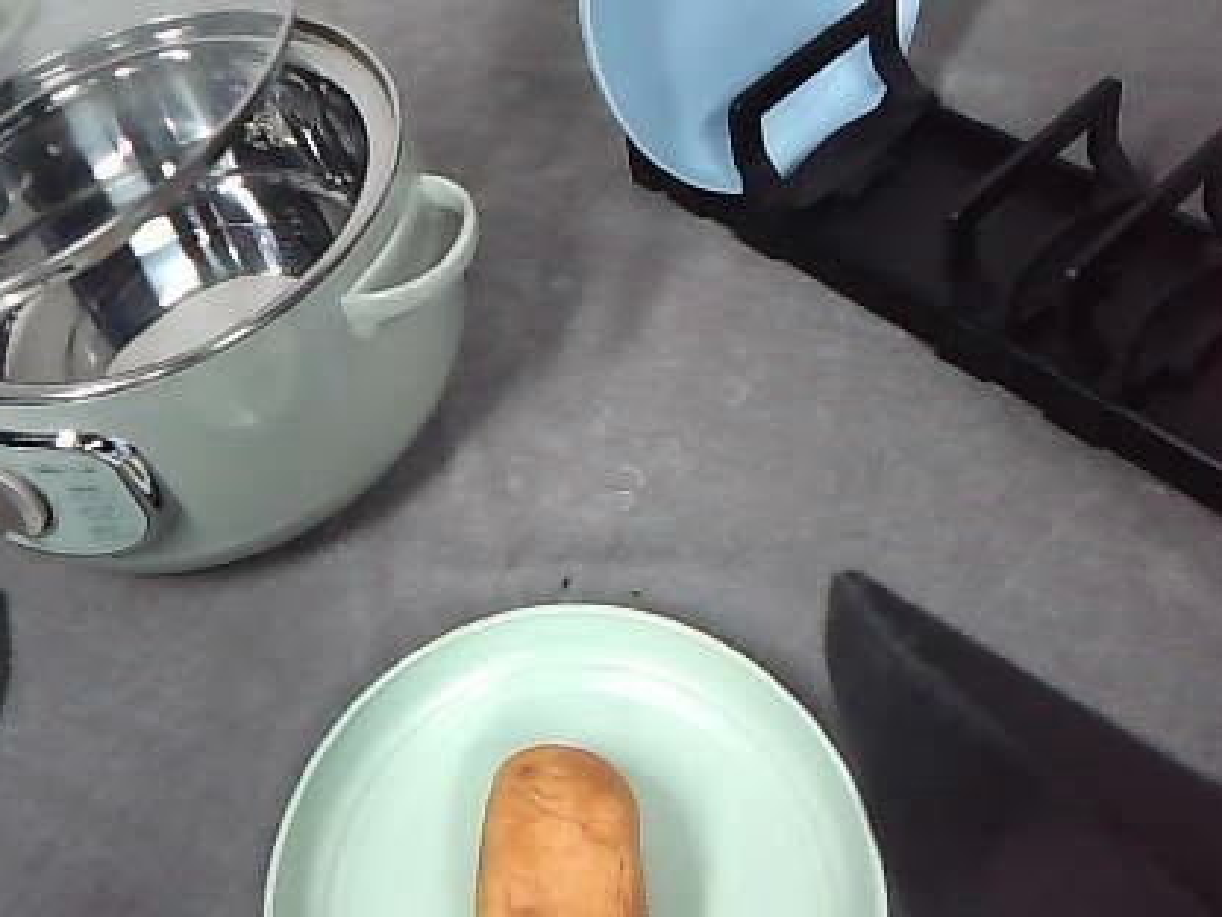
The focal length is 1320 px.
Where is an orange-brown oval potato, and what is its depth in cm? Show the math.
Position in the image: (562, 874)
Opposite edges: (477, 877), (641, 877)
Size in the image = 641 - 477 = 164 px
Actual size ~ 5.0 cm
Distance from the camera = focal length * actual size / size in the image = 1320 * 5.0 / 164 = 40.2 cm
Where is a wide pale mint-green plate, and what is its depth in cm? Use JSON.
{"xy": [368, 839], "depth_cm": 47.1}
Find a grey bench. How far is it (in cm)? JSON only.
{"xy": [630, 454], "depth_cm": 57.1}
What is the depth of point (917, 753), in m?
0.11
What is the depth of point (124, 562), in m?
0.54
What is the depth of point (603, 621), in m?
0.50
